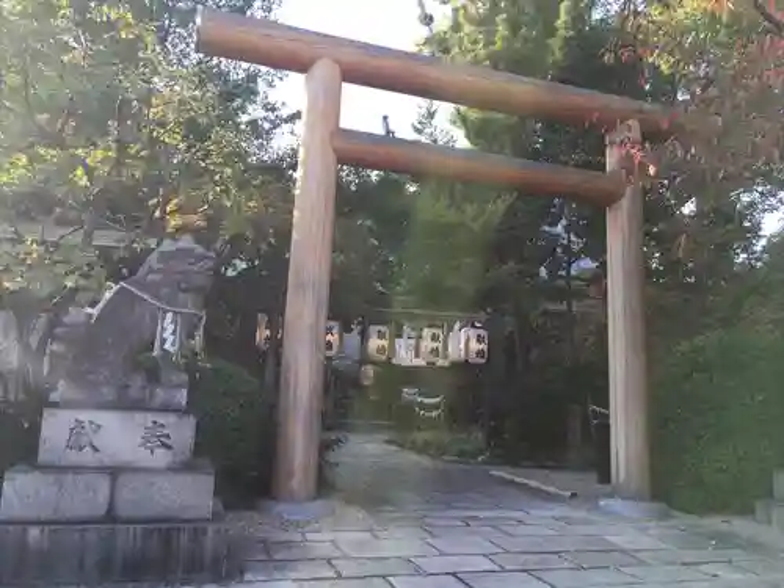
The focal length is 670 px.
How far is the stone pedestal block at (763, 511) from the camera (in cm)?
654.7
